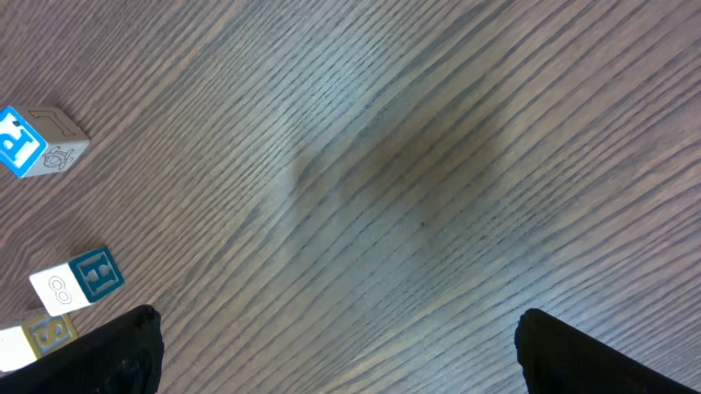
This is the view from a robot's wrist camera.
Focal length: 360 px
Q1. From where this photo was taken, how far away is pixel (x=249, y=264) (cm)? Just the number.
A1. 23.4

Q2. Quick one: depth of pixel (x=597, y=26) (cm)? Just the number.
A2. 18.1

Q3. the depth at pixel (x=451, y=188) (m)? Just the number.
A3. 0.208

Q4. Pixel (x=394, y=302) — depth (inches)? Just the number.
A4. 9.0

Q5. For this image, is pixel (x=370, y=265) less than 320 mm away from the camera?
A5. Yes.

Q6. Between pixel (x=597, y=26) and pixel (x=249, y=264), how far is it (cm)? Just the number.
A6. 24.1

